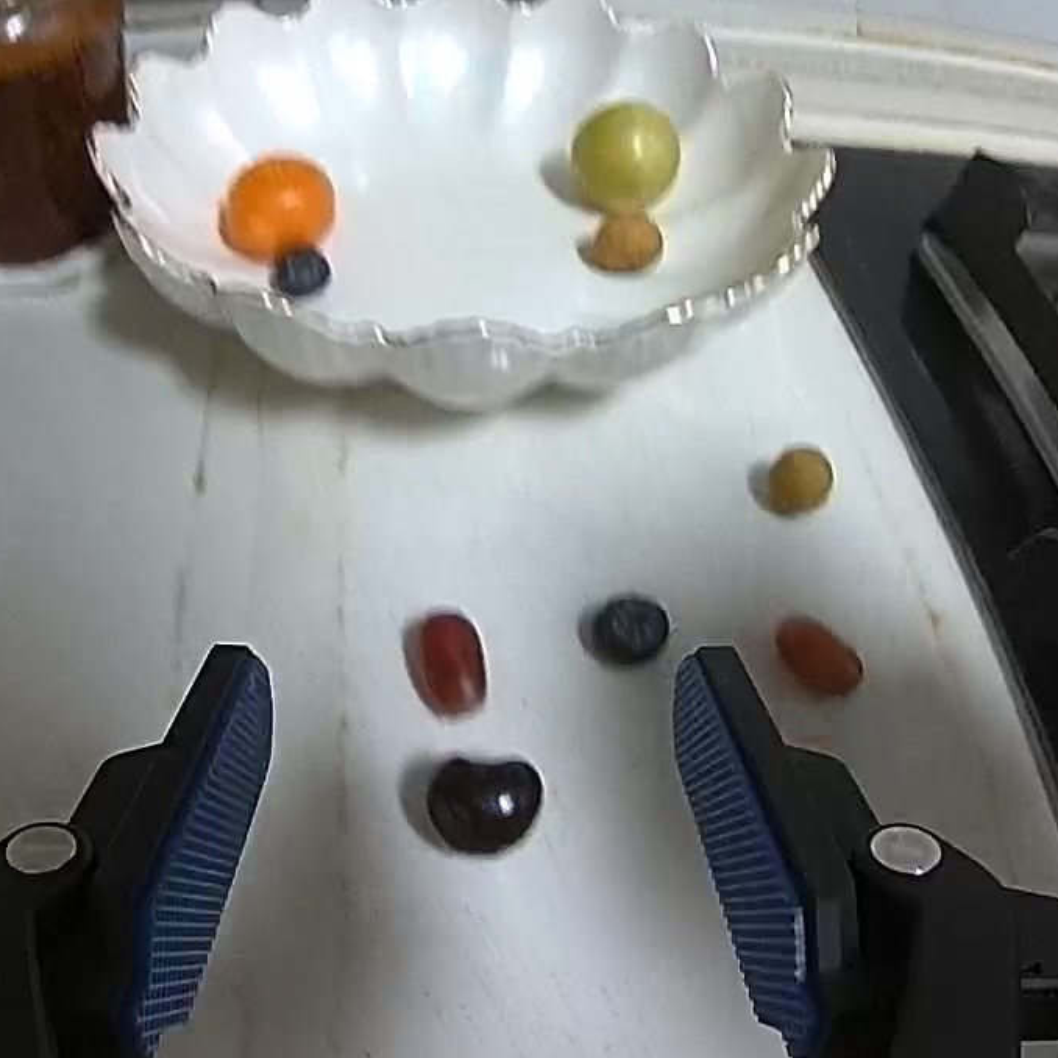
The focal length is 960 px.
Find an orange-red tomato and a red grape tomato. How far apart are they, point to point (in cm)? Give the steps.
Orange-red tomato: pixel (820, 654), depth ≈ 26.0 cm
Red grape tomato: pixel (448, 659), depth ≈ 25.4 cm
Gap across the image ≈ 10.7 cm
Depth gap = 26.0 - 25.4 = 0.6 cm
Total distance = √(gap across the image² + depth gap²) = √(10.7² + 0.6²) = 10.7 cm
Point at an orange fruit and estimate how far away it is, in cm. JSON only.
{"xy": [276, 206], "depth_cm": 36.1}
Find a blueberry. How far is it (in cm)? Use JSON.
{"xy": [628, 628], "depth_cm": 26.5}
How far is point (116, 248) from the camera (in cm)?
39.2
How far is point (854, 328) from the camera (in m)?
0.378
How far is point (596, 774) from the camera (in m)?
0.246
